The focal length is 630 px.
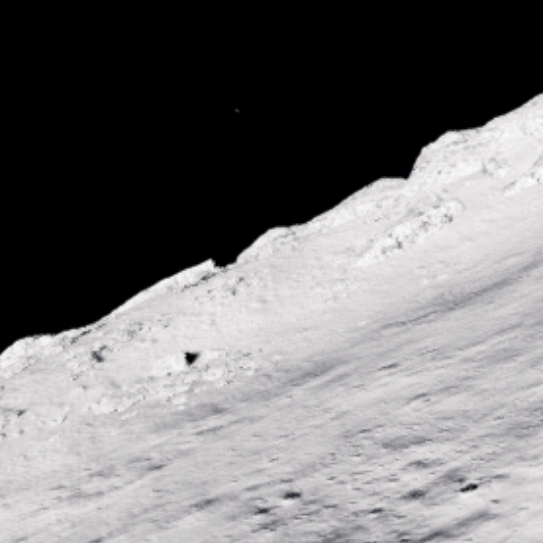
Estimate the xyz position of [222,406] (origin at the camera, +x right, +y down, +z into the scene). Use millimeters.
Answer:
(-2424, 7209, 38497)

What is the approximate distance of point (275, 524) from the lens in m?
20.5

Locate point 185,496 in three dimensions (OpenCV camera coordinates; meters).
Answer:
(-2.89, 7.97, 26.13)

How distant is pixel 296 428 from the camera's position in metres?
27.9

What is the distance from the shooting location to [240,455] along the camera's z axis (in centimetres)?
2785

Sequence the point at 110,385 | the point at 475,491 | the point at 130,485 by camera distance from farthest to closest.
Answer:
the point at 110,385 → the point at 130,485 → the point at 475,491

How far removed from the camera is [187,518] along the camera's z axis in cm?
2398

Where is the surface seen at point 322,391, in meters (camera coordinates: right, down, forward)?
(2.67, 5.50, 31.98)

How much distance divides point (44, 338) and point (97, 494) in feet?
130

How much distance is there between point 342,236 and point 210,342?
2058 centimetres

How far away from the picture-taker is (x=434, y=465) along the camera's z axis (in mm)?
19347

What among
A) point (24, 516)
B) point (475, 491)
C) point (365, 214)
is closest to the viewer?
point (475, 491)

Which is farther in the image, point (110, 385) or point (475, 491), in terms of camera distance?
point (110, 385)

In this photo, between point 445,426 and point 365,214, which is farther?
point 365,214

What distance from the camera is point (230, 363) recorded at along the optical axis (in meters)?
44.7

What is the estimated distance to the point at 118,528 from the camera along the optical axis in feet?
85.7

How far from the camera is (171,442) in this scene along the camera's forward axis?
117 feet

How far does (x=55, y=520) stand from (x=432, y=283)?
27.6 meters

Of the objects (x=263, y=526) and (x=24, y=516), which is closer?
(x=263, y=526)

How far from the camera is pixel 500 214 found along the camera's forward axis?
5347 cm

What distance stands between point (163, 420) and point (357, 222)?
3468 centimetres

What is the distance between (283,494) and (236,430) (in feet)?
33.9

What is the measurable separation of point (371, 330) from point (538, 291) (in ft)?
43.3
